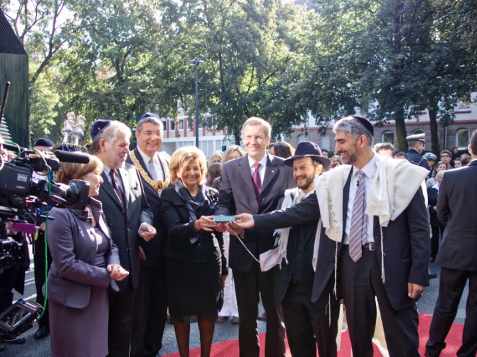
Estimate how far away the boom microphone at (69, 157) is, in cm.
253.5
